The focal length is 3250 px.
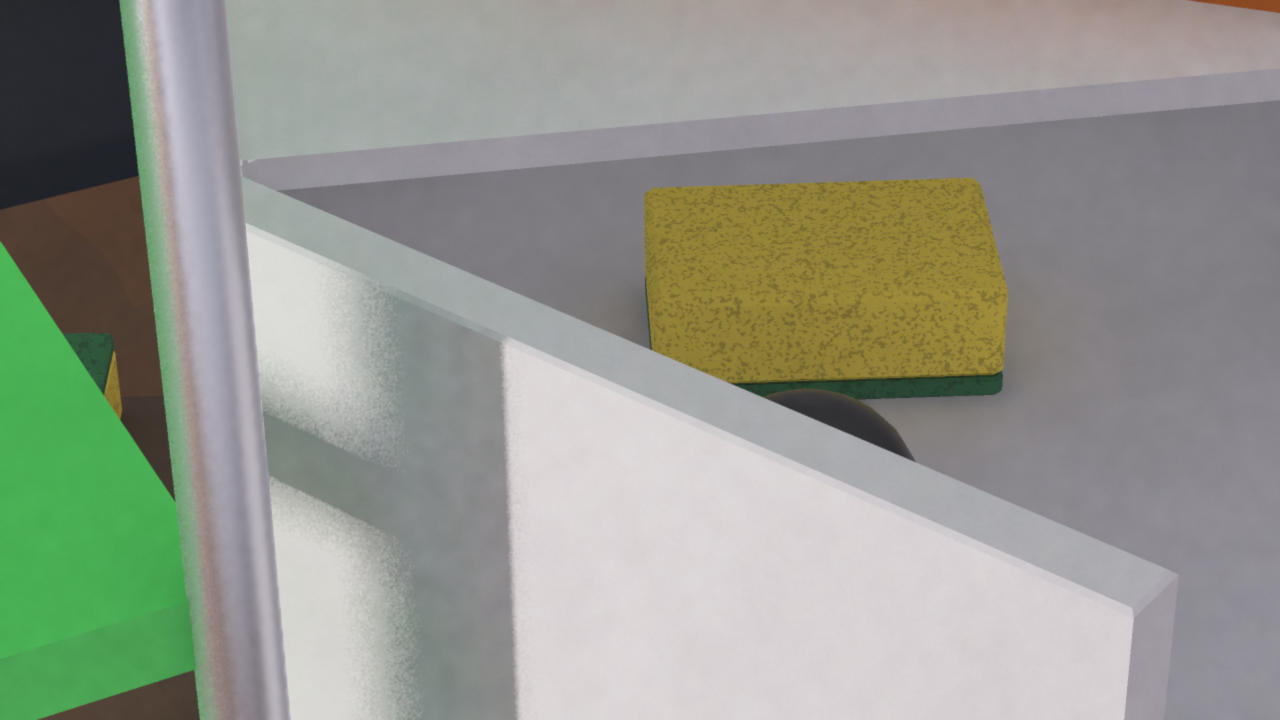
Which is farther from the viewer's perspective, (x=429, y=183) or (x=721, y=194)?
(x=429, y=183)

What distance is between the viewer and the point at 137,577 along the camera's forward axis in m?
0.590

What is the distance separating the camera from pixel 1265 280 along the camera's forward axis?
3.055 ft

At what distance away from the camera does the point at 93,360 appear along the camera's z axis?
118.3cm

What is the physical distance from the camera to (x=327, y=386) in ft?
2.025

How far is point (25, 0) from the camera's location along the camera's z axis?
57.34 inches

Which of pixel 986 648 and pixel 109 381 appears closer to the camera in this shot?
pixel 986 648

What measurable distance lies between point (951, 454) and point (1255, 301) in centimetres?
11.7

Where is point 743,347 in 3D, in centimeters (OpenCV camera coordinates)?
(2.8, -0.3, 87.1)

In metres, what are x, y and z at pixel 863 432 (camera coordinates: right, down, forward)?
(0.053, 0.017, 0.778)

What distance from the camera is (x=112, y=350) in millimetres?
1195

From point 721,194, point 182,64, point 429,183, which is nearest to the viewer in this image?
point 182,64

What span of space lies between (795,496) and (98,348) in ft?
2.231

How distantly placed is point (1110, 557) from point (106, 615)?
181 mm

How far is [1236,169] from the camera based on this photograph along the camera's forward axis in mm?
983

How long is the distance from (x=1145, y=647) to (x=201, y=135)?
0.567ft

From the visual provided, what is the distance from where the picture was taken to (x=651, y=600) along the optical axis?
0.585 metres

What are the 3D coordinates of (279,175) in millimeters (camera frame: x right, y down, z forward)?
(-70, -36, 634)

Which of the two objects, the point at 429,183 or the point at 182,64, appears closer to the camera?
the point at 182,64

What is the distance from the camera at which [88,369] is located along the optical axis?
117.9cm

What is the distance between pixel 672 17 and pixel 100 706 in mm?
477

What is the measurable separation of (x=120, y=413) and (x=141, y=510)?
612 mm

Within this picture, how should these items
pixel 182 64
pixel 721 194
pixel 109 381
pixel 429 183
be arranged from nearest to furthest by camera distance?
pixel 182 64, pixel 721 194, pixel 429 183, pixel 109 381
